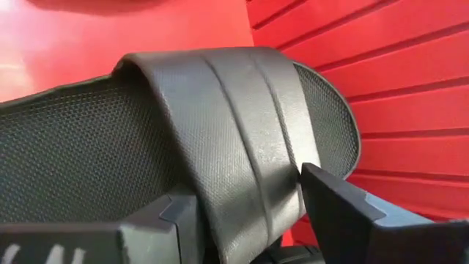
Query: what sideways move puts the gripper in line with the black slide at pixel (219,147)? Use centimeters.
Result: left 1.9 cm
